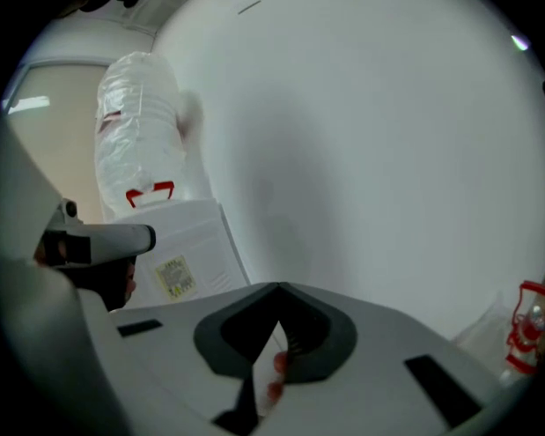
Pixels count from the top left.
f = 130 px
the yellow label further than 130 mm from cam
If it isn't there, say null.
Yes

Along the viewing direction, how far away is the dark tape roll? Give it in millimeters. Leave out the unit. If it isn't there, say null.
null

